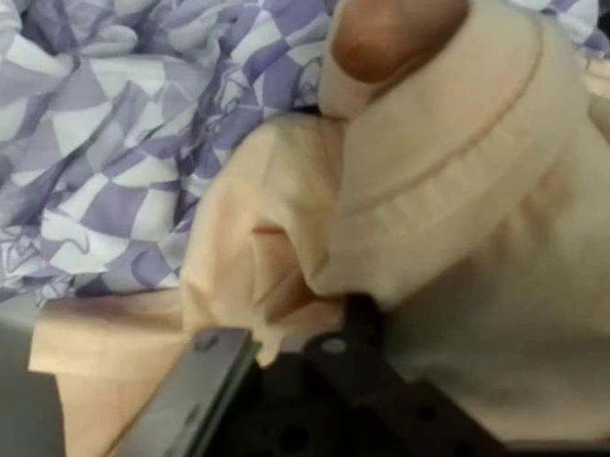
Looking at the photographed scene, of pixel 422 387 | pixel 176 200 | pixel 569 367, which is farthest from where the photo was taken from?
pixel 176 200

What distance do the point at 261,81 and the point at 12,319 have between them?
198 mm

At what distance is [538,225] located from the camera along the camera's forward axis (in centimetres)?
13.8

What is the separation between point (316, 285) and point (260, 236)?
24mm

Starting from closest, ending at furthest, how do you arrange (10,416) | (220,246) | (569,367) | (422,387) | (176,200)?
1. (422,387)
2. (569,367)
3. (220,246)
4. (176,200)
5. (10,416)

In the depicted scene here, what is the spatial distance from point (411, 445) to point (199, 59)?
12.6 cm

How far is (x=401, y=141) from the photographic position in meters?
0.143

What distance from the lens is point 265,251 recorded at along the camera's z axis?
166 mm

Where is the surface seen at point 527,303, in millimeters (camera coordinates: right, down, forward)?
(48, 16, 139)

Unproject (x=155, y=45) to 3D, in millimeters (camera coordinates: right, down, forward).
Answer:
(-38, -47, 180)

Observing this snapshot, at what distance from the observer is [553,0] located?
171 millimetres

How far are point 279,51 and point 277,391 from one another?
96 millimetres

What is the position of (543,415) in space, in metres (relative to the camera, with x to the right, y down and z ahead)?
(0.050, 0.040, 0.136)

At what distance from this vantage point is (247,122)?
179mm

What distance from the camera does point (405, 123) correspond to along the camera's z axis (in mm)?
143

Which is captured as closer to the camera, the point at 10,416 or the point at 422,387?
the point at 422,387

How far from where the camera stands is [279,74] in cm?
17.6

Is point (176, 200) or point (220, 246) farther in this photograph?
point (176, 200)

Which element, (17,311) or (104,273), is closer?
(104,273)

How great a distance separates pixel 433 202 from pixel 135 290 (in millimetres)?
105

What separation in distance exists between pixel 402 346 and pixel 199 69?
89 millimetres

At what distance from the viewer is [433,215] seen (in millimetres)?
140

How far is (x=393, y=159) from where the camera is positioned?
143 millimetres
